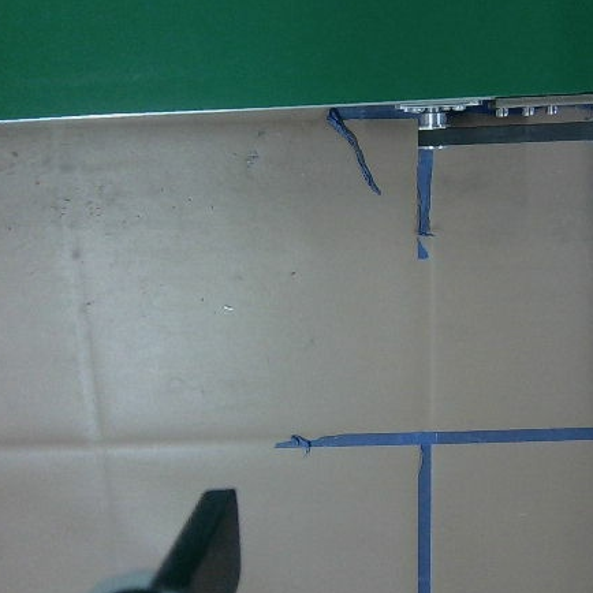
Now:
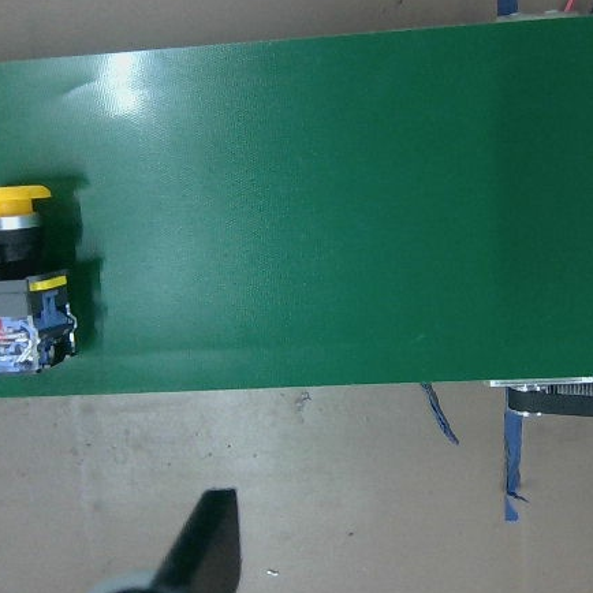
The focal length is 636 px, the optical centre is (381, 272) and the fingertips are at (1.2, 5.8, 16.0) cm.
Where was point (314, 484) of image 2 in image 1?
[262, 231]
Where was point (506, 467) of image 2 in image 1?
[418, 214]
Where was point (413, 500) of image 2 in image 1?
[343, 243]
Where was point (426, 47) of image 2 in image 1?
out of view
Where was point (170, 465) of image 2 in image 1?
[139, 217]
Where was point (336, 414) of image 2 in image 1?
[279, 169]
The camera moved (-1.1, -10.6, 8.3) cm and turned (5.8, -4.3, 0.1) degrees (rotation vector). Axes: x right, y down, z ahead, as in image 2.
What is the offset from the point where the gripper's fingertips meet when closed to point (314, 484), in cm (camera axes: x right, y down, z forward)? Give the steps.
Match in image 1: (262, 231)
Lens distortion: small
Without the rotation = (262, 231) rotated by (-5.8, 4.3, -0.1) degrees = (311, 296)
Parallax in y = 296 - 484 = -188 px
Pixels from centre = 296 - 272 = 24 px
Depth = (focal length * move down - pixels from centre * move ahead) / parallax = (636 * (-10.6) - 24 * 8.3) / (-188) = (-6741.6 - 199.2) / (-188) = -6940.8 / (-188) = 36.9 cm
Right of the camera = (x - centre x) * depth / focal length = (314 - 381) * 36.9 / 636 = -3.9 cm
Down from the camera = (y - centre y) * depth / focal length = (484 - 272) * 36.9 / 636 = 12.3 cm
From the fingertips = (right, down, depth) - fingertips = (-3.9, 12.3, 36.9) - (1.2, 5.8, 16.0) = (-5.1, 6.5, 20.9) cm
Is that point where the fingertips would close? no
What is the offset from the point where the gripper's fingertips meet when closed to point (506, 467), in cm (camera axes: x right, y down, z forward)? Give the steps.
Match in image 1: (418, 214)
Lens distortion: small
Without the rotation = (418, 214) rotated by (-5.8, 4.3, -0.1) degrees = (466, 278)
Parallax in y = 278 - 467 = -189 px
Pixels from centre = 278 - 272 = 6 px
Depth = (focal length * move down - pixels from centre * move ahead) / parallax = (636 * (-10.6) - 6 * 8.3) / (-189) = (-6741.6 - 49.8) / (-189) = -6791.4 / (-189) = 35.9 cm
Right of the camera = (x - centre x) * depth / focal length = (506 - 381) * 35.9 / 636 = 7.1 cm
Down from the camera = (y - centre y) * depth / focal length = (467 - 272) * 35.9 / 636 = 11.0 cm
From the fingertips = (right, down, depth) - fingertips = (7.1, 11.0, 35.9) - (1.2, 5.8, 16.0) = (5.9, 5.2, 19.9) cm
Is that point where the fingertips would close? no
